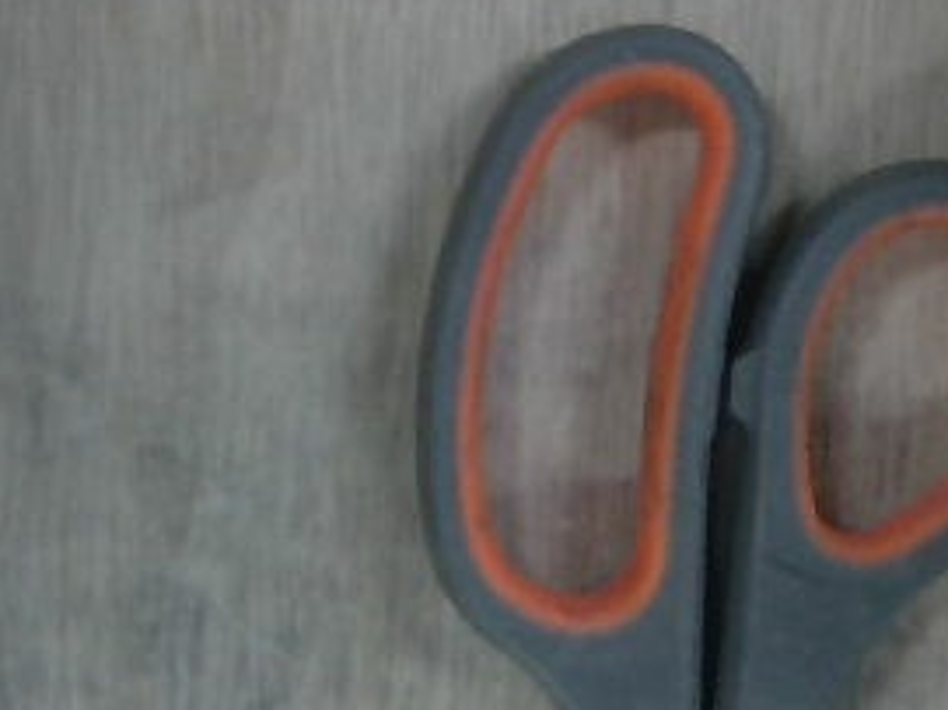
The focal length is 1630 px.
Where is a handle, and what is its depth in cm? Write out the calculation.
Pixel: (617, 645)
Opposite edges: (419, 453), (705, 482)
Size in the image = √((705 − 419)² + (482 − 453)²) = 287 px
Physical size ≈ 3.3 cm
Distance from the camera = focal length × physical size / size in the image = 1630 × 3.3 / 287 = 18.7 cm
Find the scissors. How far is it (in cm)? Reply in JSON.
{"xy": [701, 673], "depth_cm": 19.2}
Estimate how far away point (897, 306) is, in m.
0.19
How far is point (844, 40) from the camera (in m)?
0.19
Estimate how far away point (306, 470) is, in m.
0.19
